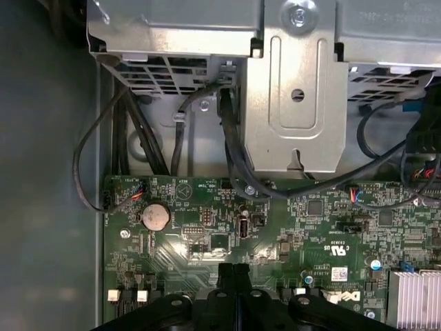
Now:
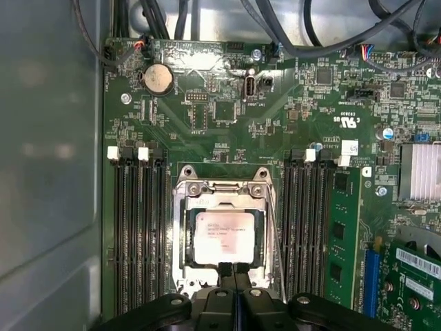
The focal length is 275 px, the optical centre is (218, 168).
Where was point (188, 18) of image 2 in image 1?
[184, 145]
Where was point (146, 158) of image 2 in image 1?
[144, 300]
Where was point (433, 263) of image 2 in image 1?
out of view
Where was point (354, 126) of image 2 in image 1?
[344, 254]
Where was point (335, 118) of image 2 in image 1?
[325, 247]
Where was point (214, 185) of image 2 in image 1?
hidden
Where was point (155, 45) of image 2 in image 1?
[152, 182]
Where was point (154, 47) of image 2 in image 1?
[151, 184]
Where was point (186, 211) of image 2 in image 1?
out of view
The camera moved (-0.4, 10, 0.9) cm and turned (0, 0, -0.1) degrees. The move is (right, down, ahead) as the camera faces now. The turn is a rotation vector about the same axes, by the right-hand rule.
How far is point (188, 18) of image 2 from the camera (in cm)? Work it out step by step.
In image 1: (184, 145)
Lens distortion: small
Corrected for the turn = (184, 145) rotated by (0, 0, 0.1) degrees = (184, 145)
Shift in y = 145 − 18 = 127 px
Pixels from centre = 145 − 168 = -23 px
Depth = (focal length × move down − pixels from centre × move ahead) / shift = (275 × 10 − (-23) × 0.9) / 127 = (2750 − (-20.7)) / 127 = 2770.7 / 127 = 21.8 cm
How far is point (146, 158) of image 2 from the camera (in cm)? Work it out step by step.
In image 1: (144, 300)
Lens distortion: small
Corrected for the turn = (144, 300) rotated by (0, 0, 0.1) degrees = (144, 300)
Shift in y = 300 − 158 = 142 px
Pixels from centre = 300 − 168 = 132 px
Depth = (focal length × move down − pixels from centre × move ahead) / shift = (275 × 10 − 132 × 0.9) / 142 = (2750 − 118.8) / 142 = 2631.2 / 142 = 18.5 cm
